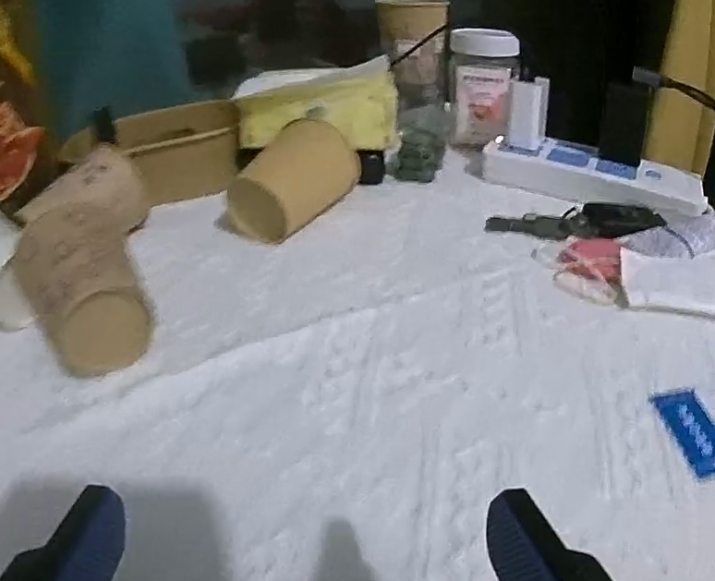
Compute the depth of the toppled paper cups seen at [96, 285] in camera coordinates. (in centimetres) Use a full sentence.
Relative to the camera, the toppled paper cups seen at [96, 285] sits at a depth of 25 centimetres.
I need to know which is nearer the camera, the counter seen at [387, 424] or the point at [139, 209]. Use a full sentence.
Weighing the counter seen at [387, 424] against the point at [139, 209] for camera distance, the nearer is the counter seen at [387, 424].
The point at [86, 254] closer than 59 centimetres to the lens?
Yes.
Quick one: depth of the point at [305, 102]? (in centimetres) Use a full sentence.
The point at [305, 102] lies at roughly 42 centimetres from the camera.
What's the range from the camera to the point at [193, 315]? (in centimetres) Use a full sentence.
The distance between the lens and the point at [193, 315] is 32 centimetres.
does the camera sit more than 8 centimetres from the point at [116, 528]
Yes.
